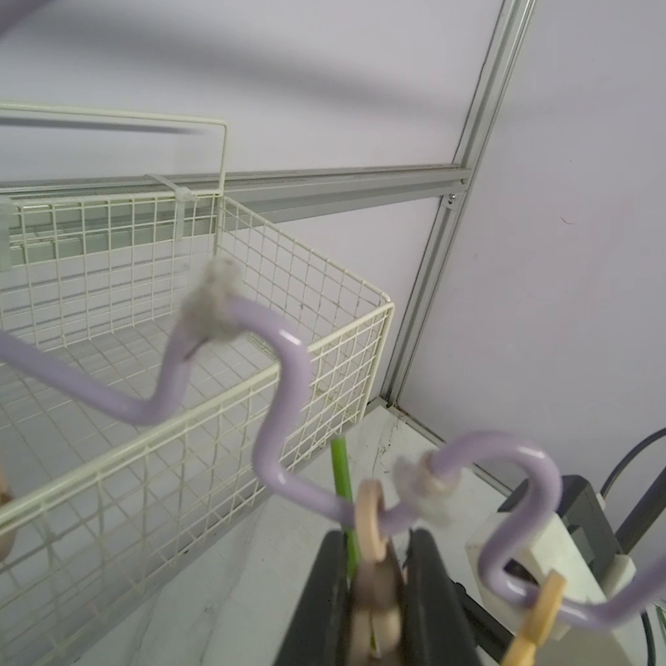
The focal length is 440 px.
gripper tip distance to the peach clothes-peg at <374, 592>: 2.0 cm.
